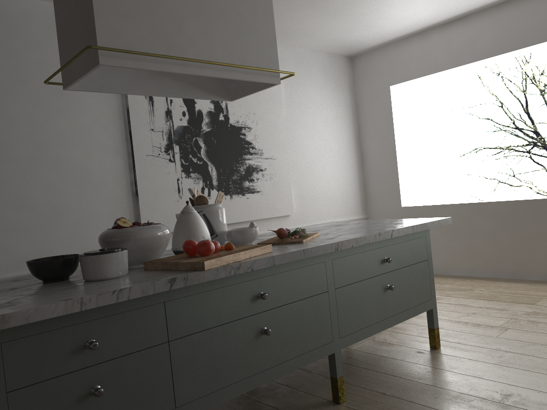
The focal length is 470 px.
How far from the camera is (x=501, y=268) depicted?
4.23 meters

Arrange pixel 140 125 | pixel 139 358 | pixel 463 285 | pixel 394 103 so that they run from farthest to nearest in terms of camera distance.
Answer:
pixel 394 103 → pixel 463 285 → pixel 140 125 → pixel 139 358

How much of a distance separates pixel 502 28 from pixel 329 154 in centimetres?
190

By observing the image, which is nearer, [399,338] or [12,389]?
[12,389]

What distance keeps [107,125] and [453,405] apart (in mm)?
2763

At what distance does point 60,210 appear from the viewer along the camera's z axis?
3.12 metres

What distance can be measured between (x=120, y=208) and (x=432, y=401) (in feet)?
7.84

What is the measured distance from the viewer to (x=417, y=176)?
5227mm

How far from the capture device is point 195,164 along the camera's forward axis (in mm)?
3787

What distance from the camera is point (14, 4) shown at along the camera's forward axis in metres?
3.01

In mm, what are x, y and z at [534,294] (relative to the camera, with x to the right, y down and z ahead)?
(1956, 675, 3550)

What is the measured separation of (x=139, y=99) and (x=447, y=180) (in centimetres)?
322

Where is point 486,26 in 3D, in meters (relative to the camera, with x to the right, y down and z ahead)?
(1.86, -1.56, 4.14)

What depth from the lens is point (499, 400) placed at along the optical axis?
6.46 feet

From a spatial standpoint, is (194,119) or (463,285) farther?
(463,285)

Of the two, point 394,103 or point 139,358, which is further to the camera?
point 394,103

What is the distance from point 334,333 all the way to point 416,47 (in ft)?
11.6

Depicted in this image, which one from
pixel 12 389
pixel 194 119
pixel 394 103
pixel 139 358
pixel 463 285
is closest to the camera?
pixel 12 389

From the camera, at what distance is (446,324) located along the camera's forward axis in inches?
120

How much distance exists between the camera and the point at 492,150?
460 centimetres

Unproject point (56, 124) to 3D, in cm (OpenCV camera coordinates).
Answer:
(-144, -53, 314)

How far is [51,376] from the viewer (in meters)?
1.31

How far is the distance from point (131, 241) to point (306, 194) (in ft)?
10.1
